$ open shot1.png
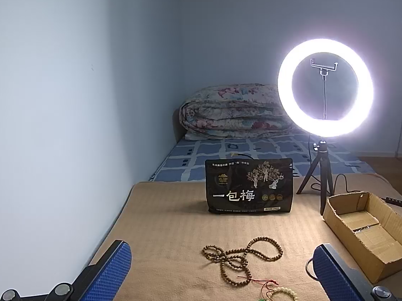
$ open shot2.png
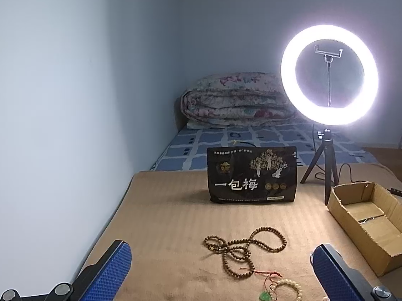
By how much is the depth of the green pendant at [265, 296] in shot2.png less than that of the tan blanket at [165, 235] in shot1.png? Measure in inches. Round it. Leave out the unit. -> 8
